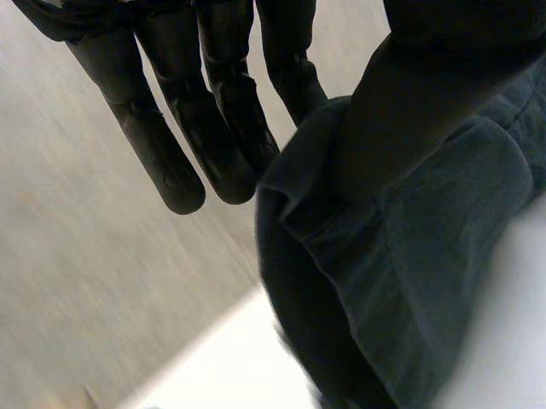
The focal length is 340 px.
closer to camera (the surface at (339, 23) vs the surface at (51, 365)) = The surface at (51, 365).
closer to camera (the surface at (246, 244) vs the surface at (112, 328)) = The surface at (112, 328).
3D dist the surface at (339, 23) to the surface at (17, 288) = 929 mm.
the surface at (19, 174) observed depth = 581 mm.
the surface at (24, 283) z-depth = 578 mm.
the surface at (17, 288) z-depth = 574 mm.
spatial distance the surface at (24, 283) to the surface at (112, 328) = 169 mm.
